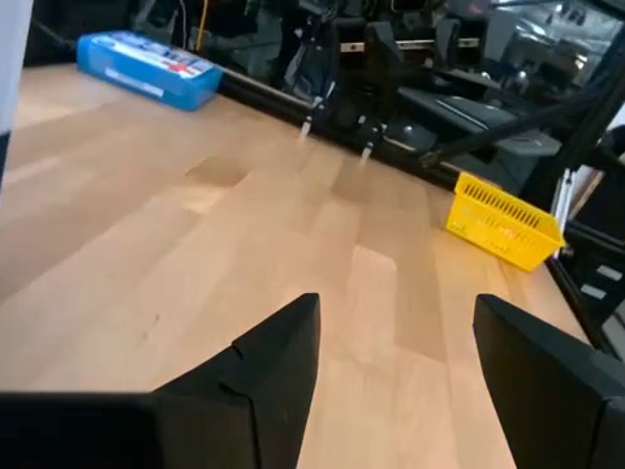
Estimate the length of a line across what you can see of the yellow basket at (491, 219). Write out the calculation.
Physical span ≈ 14.3 cm
Edge pixels: (454, 200), (553, 250)
Apparent span = √((553 − 454)² + (250 − 200)²) = 111 px
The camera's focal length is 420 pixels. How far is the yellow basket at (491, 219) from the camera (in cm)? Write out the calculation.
Distance = focal length × physical span ÷ apparent span = 420 × 14.3 ÷ 111 = 54.1 cm
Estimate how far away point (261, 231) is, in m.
0.39
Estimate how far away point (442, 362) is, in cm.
33.2
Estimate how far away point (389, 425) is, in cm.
26.4
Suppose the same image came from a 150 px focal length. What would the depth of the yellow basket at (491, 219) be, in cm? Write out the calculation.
Distance = focal length × physical span ÷ apparent span = 150 × 14.3 ÷ 111 = 19.3 cm
